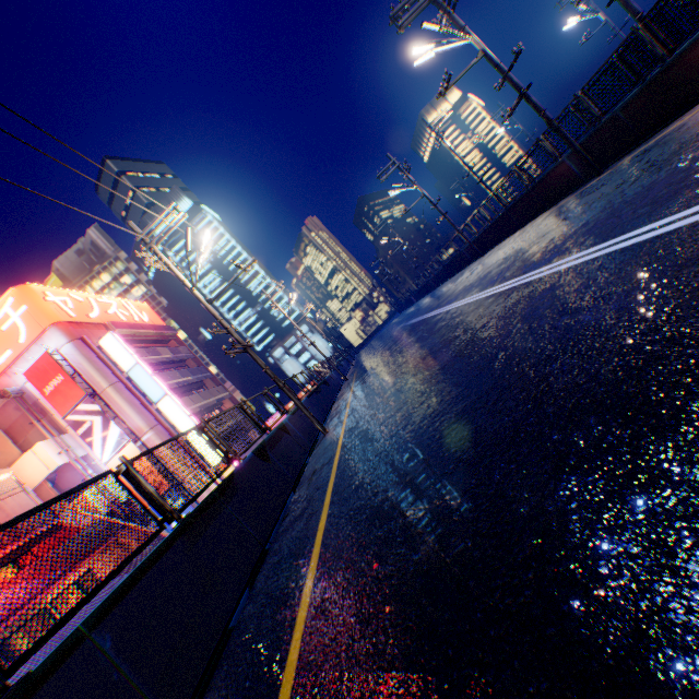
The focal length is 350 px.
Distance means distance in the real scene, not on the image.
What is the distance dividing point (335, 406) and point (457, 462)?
45.8ft

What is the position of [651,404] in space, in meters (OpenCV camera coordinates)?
(1.83, 0.34, 2.12)

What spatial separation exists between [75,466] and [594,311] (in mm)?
34020

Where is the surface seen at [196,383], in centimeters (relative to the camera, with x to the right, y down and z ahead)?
(-1733, 389, 3947)

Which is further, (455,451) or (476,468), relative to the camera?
(455,451)

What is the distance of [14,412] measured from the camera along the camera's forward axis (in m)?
26.6

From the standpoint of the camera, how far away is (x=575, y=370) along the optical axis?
10.2ft

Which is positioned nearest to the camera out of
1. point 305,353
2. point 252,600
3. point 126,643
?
point 126,643

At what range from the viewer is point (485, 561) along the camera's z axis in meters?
2.11

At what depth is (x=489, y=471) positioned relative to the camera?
9.32ft

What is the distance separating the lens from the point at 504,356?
4.78 meters

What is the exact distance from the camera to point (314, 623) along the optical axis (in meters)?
2.99

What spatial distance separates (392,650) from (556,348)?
3128 millimetres

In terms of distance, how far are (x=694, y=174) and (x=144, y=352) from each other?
3709 centimetres

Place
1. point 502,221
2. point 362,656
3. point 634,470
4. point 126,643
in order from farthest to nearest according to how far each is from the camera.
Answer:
point 502,221 > point 126,643 > point 362,656 > point 634,470

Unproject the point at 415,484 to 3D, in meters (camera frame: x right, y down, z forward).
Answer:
(0.69, 1.42, 3.67)

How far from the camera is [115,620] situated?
3426 mm

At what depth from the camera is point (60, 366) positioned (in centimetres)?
2547

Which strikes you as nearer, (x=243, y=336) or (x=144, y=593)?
(x=144, y=593)

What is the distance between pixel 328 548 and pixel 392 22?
16665 mm

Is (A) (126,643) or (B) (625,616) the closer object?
(B) (625,616)

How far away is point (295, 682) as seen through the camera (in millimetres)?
2549

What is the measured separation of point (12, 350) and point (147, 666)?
33.0 m
